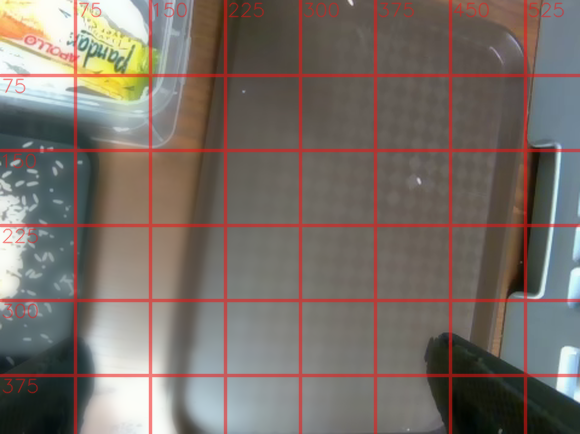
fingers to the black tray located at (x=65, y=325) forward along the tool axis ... 15.2 cm.
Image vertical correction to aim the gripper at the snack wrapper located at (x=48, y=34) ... Up.
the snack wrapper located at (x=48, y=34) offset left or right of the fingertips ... 13.6 cm to the left.
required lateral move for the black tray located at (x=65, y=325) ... Left.
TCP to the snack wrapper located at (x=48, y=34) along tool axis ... 20.9 cm.
